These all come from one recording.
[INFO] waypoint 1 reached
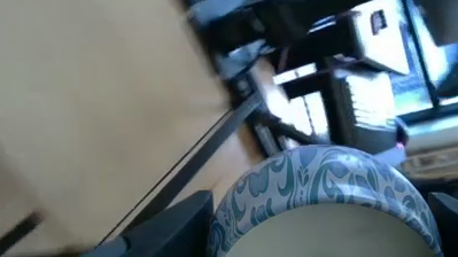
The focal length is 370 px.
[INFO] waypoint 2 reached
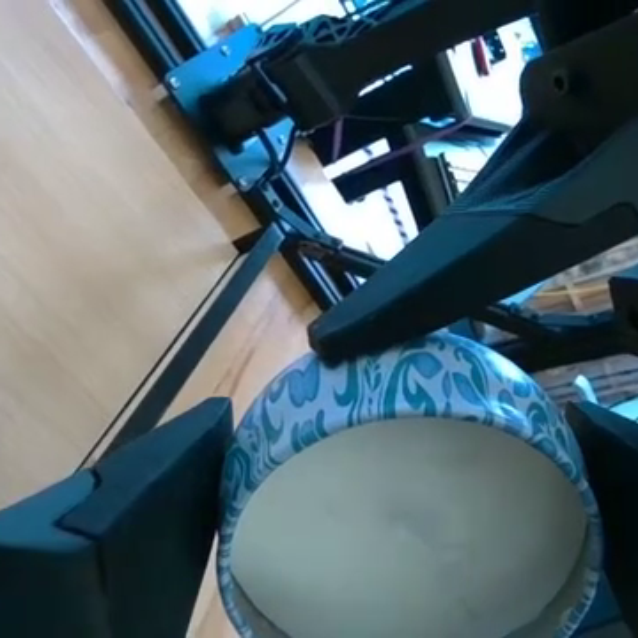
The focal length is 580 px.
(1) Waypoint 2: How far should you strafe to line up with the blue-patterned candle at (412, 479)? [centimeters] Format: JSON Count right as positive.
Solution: {"right_cm": 0.1}
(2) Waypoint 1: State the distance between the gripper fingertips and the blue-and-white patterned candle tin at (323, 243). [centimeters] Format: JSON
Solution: {"value_cm": 1.6}
